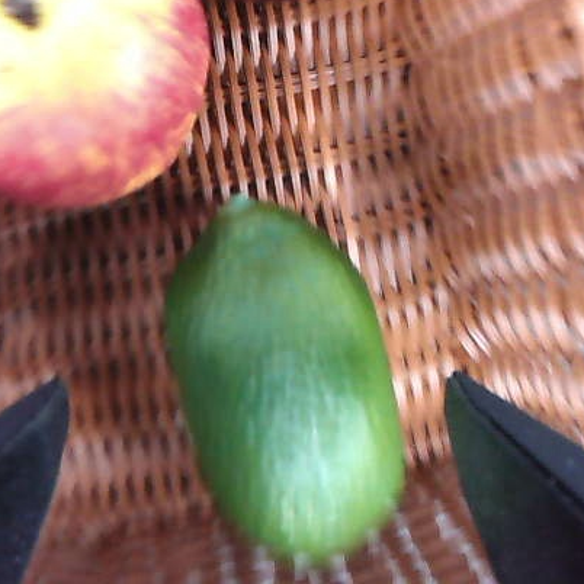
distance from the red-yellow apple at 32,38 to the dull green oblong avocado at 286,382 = 8.4 cm
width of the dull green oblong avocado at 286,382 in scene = 4.9 cm
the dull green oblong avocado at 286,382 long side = 8.2 cm
